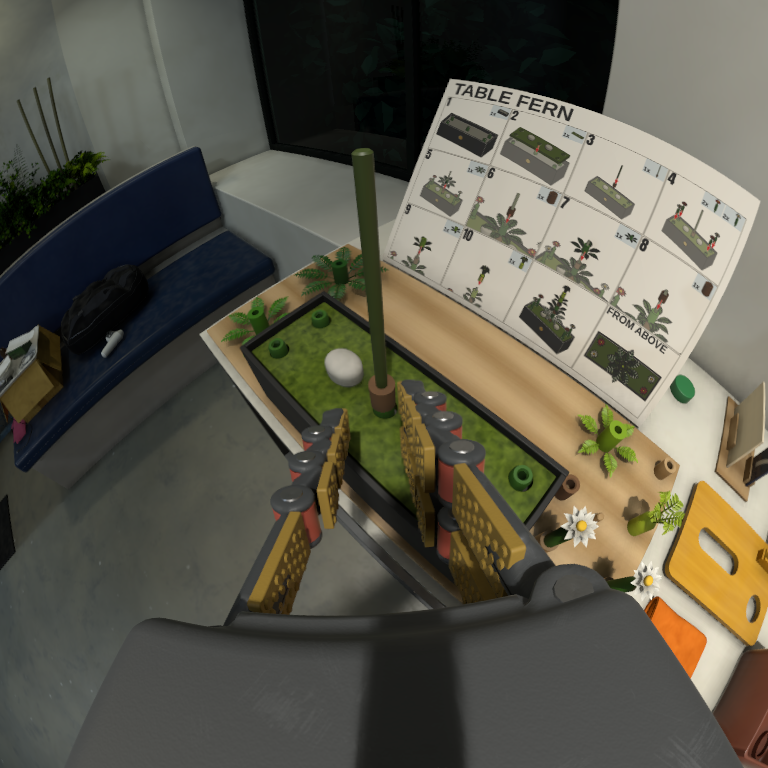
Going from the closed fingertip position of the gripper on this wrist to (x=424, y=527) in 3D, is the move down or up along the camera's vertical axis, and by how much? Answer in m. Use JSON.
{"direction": "down", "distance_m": 0.026}

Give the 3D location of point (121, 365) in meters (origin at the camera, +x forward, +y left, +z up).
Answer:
(1.059, 1.027, 0.072)

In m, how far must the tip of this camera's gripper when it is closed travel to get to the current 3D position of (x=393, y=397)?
0.068

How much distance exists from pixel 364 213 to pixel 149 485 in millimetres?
1522

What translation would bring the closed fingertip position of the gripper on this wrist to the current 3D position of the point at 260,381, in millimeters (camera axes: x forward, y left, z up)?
(145, 114, 29)

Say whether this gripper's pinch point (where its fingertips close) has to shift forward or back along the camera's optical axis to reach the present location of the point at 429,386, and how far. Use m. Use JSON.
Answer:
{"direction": "forward", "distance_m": 0.094}

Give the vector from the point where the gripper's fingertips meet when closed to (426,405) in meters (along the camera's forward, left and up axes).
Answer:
(-0.024, -0.023, 0.017)

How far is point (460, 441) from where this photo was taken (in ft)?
0.344

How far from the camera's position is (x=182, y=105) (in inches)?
44.84

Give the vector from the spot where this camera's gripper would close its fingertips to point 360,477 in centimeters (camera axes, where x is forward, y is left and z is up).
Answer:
(5.0, 1.1, -3.5)

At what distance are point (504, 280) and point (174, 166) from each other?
1613 mm

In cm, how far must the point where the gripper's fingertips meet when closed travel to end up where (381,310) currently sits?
6.4

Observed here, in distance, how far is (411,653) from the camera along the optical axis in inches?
1.45

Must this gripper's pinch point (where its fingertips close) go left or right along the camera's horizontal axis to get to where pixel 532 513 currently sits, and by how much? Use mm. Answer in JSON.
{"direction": "right", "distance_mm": 102}

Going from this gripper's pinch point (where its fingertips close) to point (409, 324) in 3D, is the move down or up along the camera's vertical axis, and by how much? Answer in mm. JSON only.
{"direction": "up", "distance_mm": 97}

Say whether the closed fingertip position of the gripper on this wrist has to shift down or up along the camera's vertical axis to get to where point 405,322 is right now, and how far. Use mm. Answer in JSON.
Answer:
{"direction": "up", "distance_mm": 100}

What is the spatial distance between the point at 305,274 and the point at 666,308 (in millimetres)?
447

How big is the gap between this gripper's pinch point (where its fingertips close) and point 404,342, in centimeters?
23.3

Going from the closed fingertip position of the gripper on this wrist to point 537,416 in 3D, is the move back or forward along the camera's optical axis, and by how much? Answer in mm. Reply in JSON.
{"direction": "forward", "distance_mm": 156}

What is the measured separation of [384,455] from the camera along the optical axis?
230 mm
